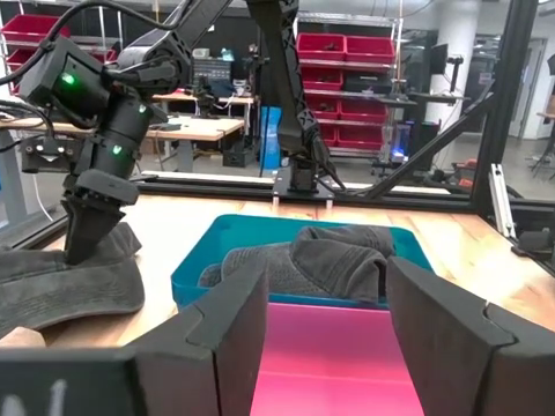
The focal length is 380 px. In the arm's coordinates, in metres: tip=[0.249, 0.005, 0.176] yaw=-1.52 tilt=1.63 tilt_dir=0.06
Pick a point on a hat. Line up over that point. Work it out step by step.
Hat: pixel (31, 292)
Where the gripper would land: below the image
Error right in the image ≈ -0.260 m
Error up in the image ≈ 0.222 m
Image right, in the arm's axes = (cos(yaw), sin(yaw)) = (cos(-1.52), sin(-1.52)) = (0.051, -0.999)
Image up, in the arm's axes = (-sin(yaw), cos(yaw)) = (0.999, 0.051)
Move = error right × image right + error up × image up = -0.260 × (0.051, -0.999) + 0.222 × (0.999, 0.051) = (0.209, 0.271) m
Goal = tip + move = (0.249, 0.005) + (0.209, 0.271) = (0.458, 0.276) m
Distance to move = √(0.209² + 0.271²) = 0.342 m
Already lined up (within 0.02 m)? 0.342 ≥ 0.02, so no
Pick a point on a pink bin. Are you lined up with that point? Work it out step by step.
Pink bin: pixel (332, 371)
Where the gripper would land: below the image
Error right in the image ≈ 0.034 m
Error up in the image ≈ 0.184 m
Image right, in the arm's axes = (cos(yaw), sin(yaw)) = (cos(-1.52), sin(-1.52)) = (0.051, -0.999)
Image up, in the arm's axes = (-sin(yaw), cos(yaw)) = (0.999, 0.051)
Move = error right × image right + error up × image up = 0.034 × (0.051, -0.999) + 0.184 × (0.999, 0.051) = (0.186, -0.025) m
Goal = tip + move = (0.249, 0.005) + (0.186, -0.025) = (0.435, -0.020) m
Distance to move = √(0.186² + (-0.025)²) = 0.188 m
Lined up (within 0.02 m)? 0.188 ≥ 0.02, so no
